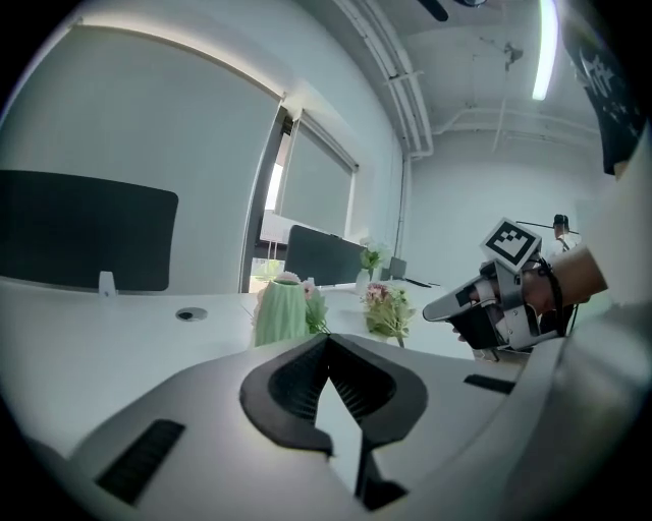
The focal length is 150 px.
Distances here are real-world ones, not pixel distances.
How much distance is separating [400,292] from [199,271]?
0.644m

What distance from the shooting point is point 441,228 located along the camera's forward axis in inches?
74.85

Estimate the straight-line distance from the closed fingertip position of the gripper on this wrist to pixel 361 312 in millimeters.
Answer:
385

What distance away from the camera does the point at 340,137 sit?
36.38 inches

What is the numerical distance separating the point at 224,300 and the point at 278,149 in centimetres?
81.9

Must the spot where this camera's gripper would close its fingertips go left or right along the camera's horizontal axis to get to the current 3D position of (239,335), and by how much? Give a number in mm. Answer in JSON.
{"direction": "left", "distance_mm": 157}

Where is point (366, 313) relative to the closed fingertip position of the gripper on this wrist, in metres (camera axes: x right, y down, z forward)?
(0.089, 0.075, 0.242)

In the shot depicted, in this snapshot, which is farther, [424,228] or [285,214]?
[424,228]

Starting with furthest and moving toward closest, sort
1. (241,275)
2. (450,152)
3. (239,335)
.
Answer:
(450,152)
(241,275)
(239,335)

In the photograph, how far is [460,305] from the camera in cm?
15.9

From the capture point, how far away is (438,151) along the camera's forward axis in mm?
1860

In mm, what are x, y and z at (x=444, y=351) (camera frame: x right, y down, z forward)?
(245, 189, 243)

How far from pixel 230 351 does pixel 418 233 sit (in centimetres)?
250.2

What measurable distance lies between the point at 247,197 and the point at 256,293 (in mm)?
386

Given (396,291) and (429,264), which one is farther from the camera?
(429,264)

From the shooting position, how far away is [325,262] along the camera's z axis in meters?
0.685

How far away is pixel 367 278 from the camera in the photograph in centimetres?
70.1

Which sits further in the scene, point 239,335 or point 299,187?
point 299,187

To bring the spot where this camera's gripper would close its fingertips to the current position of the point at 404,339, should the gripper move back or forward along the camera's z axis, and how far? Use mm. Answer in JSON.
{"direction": "forward", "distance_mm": 193}

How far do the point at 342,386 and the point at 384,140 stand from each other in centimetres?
192.1

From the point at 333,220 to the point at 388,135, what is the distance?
1.374 meters

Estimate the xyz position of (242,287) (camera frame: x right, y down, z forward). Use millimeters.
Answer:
(-397, 130, 681)

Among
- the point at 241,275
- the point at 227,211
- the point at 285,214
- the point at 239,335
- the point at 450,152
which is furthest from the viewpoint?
the point at 450,152

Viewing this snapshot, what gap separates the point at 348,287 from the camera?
0.845 meters

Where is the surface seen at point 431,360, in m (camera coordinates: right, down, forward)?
(0.053, 0.051, 0.061)

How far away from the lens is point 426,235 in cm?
202.8

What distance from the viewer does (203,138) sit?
37.6 centimetres
